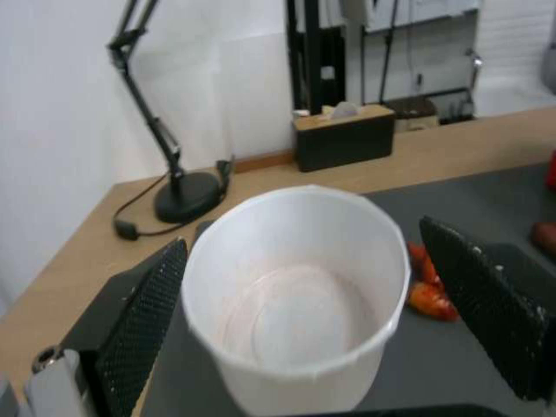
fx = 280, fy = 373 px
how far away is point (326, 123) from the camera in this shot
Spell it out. sixty-three centimetres
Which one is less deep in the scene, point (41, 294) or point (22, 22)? point (41, 294)
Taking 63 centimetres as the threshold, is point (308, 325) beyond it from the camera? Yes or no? no
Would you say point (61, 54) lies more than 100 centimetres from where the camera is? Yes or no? no
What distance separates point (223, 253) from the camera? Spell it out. thirty-five centimetres
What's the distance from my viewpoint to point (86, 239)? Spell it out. fifty-three centimetres
